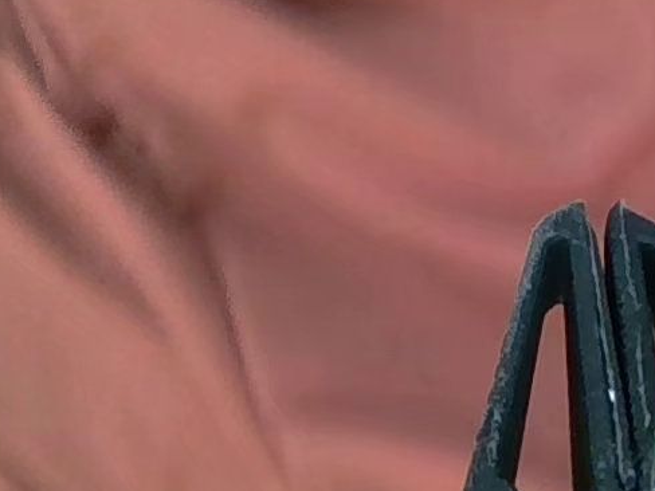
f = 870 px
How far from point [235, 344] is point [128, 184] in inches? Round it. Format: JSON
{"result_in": 3}
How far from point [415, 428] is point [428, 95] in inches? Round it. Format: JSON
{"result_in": 5}
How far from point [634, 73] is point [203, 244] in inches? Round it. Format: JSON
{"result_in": 7}
